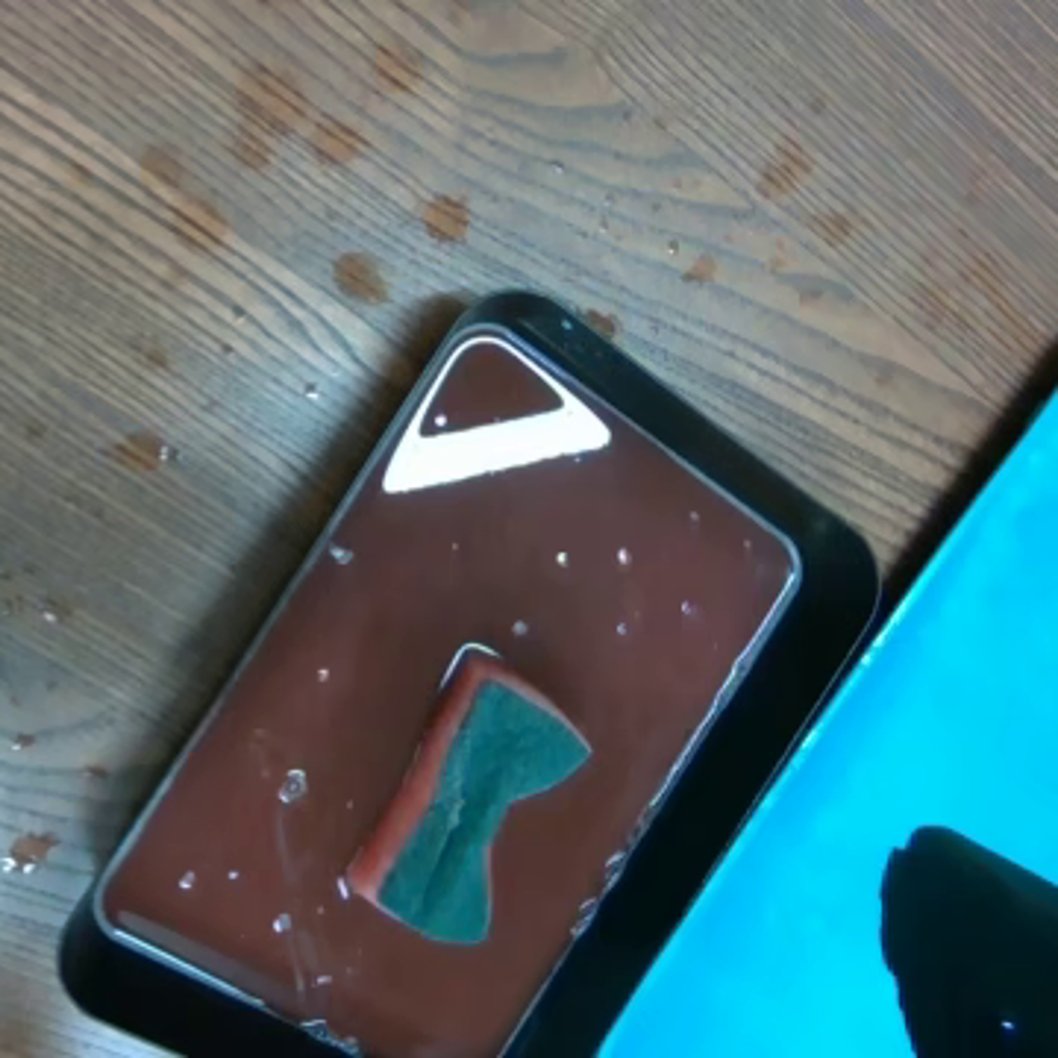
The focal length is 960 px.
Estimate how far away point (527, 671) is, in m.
0.357
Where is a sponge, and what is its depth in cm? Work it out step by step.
Pixel: (504, 747)
Endpoints: (402, 920), (533, 690)
Size in pixels = sqrt((533 - 402)**2 + (920 - 690)**2) = 265 px
True size ~ 9.6 cm
Depth = focal length * true size / size in pixels = 960 * 9.6 / 265 = 34.8 cm
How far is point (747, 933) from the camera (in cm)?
39.2
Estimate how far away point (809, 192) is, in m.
0.365
